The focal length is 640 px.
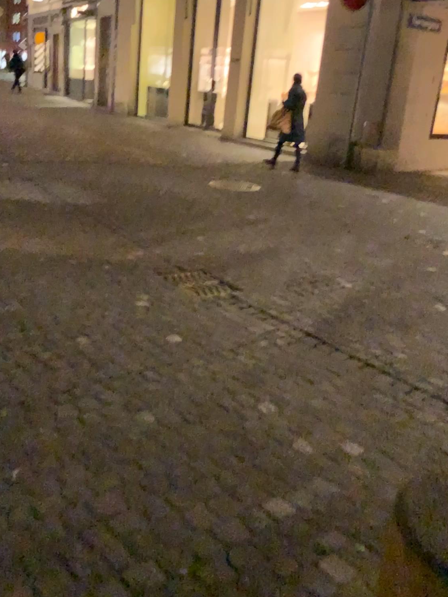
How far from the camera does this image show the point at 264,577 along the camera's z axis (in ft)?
5.75

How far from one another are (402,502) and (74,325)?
7.51 feet

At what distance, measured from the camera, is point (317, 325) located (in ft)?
12.4

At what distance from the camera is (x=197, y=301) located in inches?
158

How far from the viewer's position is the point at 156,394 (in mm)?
2731

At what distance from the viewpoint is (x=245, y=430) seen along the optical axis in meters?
2.52

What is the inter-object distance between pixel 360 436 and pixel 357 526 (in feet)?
1.99

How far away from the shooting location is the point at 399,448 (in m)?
2.51

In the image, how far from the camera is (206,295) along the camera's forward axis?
13.5ft

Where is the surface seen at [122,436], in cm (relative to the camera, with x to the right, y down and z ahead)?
(-38, 51, 237)

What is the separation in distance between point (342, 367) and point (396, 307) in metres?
1.10

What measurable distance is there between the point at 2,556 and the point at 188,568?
506 mm

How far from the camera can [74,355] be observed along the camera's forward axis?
119 inches

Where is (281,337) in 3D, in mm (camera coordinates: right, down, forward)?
(323, 217, 3564)

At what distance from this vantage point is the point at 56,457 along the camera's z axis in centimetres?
220

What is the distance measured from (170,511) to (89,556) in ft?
1.02

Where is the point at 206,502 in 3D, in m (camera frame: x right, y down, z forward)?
(-0.05, 0.65, 2.04)
